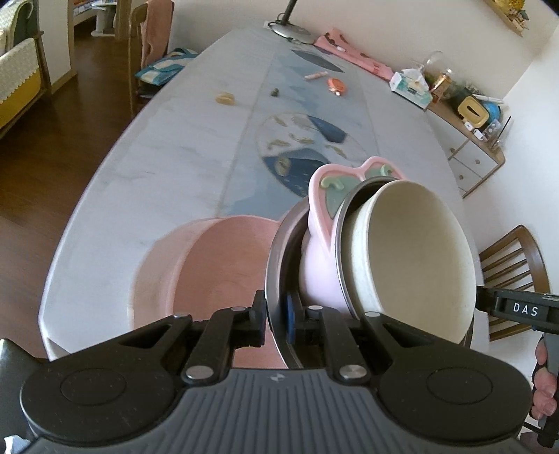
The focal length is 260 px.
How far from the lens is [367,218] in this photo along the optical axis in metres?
0.12

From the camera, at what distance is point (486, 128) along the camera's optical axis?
0.95m

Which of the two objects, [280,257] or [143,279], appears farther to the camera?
[143,279]

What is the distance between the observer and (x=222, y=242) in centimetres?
27.6

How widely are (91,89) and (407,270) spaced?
2.15 m

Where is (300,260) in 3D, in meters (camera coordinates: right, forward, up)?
(0.013, 0.144, -0.015)

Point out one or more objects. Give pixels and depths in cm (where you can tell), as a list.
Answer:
- pink eared bowl (217, 275): 26.8 cm
- cream bowl (412, 258): 15.2 cm
- steel bowl (275, 251): 14.4 cm
- wooden chair (514, 265)
- pale pink bowl (316, 275): 12.9 cm

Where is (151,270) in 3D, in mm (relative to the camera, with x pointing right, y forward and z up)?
(-127, 241, -38)

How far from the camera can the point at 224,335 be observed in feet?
0.26

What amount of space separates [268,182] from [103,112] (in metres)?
1.56

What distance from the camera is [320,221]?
0.13 metres

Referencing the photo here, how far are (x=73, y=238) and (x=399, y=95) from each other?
3.455 ft

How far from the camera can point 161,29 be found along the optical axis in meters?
0.81

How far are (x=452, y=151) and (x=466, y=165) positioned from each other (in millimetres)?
141

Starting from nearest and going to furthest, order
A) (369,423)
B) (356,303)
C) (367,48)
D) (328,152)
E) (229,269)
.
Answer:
(369,423) < (356,303) < (229,269) < (328,152) < (367,48)

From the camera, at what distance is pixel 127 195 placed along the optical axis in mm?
302

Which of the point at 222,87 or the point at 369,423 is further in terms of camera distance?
the point at 222,87

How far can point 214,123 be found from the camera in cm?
41.7
